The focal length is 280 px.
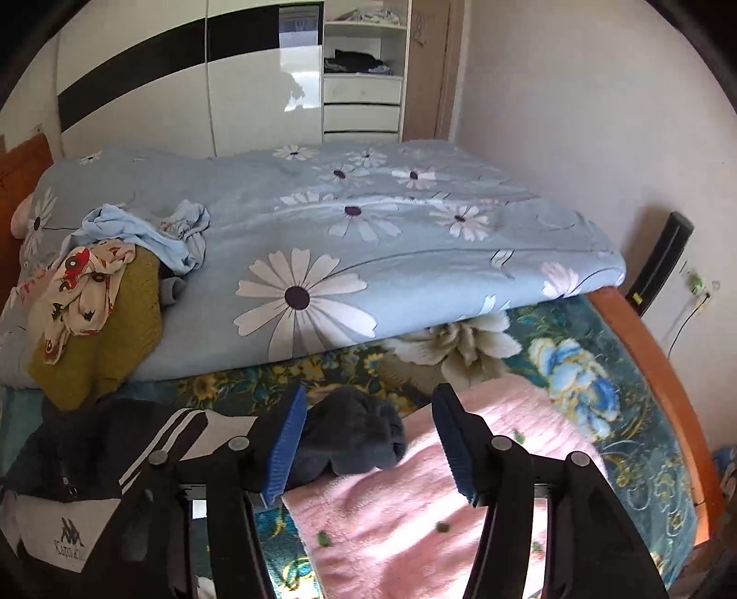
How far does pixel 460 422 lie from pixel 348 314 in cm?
18.6

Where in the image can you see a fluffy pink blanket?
(414, 507)

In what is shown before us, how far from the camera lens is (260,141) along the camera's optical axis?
89.0cm

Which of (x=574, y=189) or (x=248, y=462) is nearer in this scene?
(x=248, y=462)

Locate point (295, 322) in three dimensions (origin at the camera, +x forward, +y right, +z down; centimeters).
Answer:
(24.5, -6.4, 0.5)

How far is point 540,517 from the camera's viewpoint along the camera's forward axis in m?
0.12

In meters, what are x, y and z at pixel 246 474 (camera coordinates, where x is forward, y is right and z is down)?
(0.060, -0.031, 0.041)

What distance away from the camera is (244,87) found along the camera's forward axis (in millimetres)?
739

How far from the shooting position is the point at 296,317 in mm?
247

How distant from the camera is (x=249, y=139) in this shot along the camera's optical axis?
87.1 centimetres

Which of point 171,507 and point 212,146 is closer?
point 171,507

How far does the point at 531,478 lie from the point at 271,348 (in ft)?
0.73

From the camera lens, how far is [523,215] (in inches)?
16.96

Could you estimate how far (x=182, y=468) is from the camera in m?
0.06

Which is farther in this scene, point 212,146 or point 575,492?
point 212,146

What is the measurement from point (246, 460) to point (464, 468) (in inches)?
2.35

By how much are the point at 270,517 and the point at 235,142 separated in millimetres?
1160

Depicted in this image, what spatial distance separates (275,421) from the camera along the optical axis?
0.268 ft
